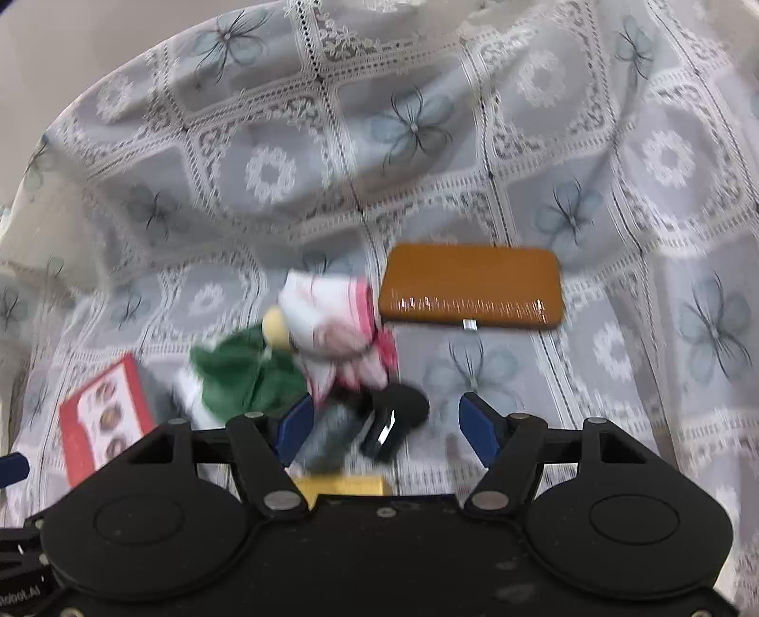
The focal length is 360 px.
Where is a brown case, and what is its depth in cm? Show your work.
Pixel: (449, 284)
Endpoints: (383, 280), (560, 290)
Span in the image = √((560 - 383)² + (290 - 280)²) = 177 px
True span ≈ 13.9 cm
Distance = focal length × true span / span in the image = 360 × 13.9 / 177 = 28.3 cm
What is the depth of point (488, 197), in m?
0.258
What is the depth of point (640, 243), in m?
0.189
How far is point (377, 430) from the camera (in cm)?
20.6
